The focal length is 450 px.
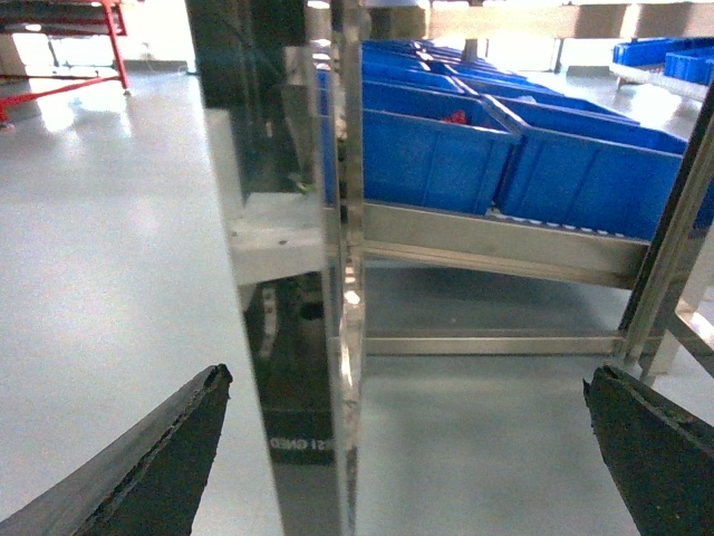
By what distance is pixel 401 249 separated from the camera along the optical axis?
844 mm

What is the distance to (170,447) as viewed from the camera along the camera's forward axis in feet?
0.26

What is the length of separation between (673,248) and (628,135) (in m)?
0.48

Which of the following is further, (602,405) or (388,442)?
(388,442)

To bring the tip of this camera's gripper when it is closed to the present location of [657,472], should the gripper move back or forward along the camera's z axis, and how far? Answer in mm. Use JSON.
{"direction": "back", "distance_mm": 23}

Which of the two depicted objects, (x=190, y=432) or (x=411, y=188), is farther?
(x=411, y=188)

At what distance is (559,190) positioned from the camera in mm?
841

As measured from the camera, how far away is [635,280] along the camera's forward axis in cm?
86.7

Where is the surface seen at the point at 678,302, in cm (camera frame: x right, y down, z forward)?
(53.3, 4.0, 75.0)

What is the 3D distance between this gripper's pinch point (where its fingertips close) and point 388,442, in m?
0.71

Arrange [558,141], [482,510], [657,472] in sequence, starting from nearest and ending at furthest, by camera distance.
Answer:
[657,472], [482,510], [558,141]

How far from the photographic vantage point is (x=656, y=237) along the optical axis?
0.79 m

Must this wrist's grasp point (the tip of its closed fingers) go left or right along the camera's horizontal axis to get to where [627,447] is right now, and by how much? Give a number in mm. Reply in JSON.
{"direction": "right", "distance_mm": 42}

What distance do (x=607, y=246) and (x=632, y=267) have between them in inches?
2.95

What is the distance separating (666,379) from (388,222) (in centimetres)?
65.5

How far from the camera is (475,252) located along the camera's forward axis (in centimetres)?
84.6

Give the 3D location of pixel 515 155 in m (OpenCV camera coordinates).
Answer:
(0.280, -0.227, 0.821)

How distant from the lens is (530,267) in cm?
85.9

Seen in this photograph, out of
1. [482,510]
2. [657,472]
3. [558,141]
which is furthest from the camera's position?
[558,141]

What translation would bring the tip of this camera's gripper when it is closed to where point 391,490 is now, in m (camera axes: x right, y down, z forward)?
(0.032, 0.302, 0.580)

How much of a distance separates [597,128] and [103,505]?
4.155 feet

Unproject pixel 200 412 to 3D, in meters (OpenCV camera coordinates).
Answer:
(-0.032, 0.027, 0.088)

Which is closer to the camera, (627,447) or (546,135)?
(627,447)

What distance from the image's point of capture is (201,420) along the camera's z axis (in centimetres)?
8.9

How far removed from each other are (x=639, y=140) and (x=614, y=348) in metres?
0.55

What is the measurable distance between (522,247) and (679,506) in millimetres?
809

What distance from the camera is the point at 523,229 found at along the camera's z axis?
81.8cm
